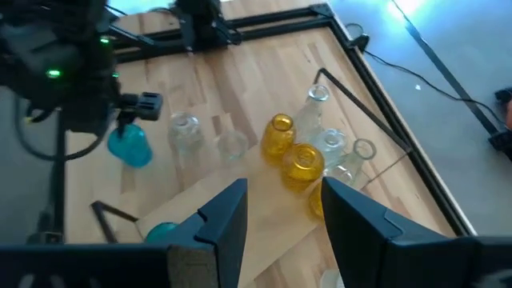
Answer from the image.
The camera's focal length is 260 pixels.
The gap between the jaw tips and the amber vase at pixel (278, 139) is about 0.34 meters.
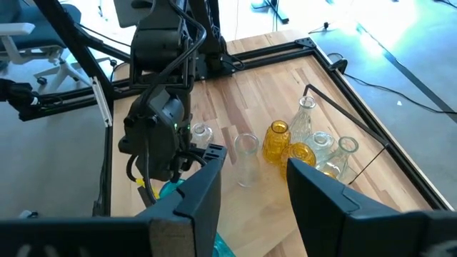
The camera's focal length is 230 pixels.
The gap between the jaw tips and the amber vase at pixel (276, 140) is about 0.40 meters.
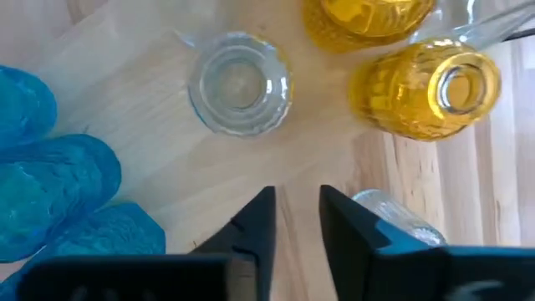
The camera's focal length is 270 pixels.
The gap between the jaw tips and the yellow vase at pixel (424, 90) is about 0.09 meters.
